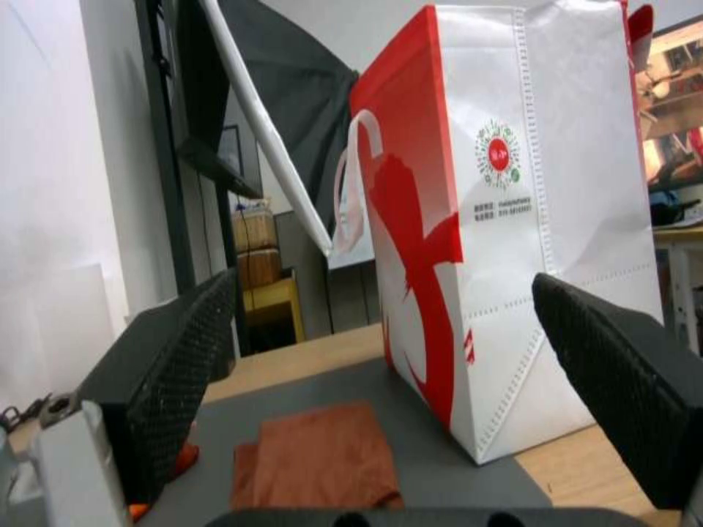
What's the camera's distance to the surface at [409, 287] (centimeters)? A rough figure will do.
38
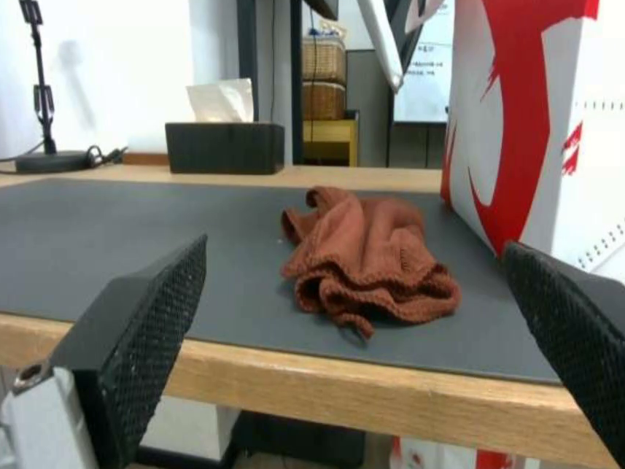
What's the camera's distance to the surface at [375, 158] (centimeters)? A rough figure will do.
273
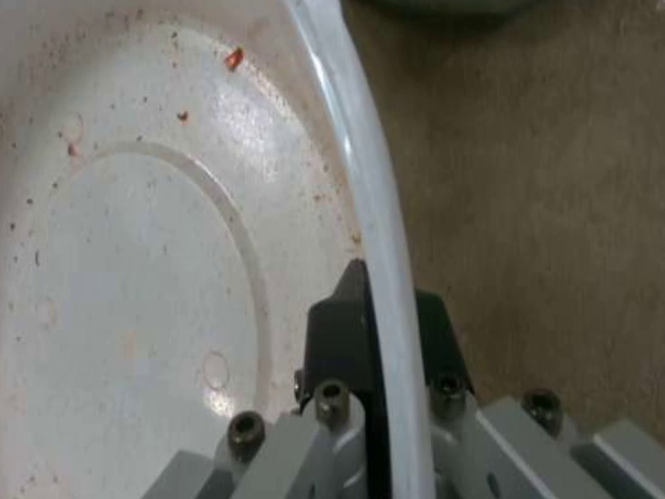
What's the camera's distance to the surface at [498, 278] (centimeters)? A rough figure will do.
67
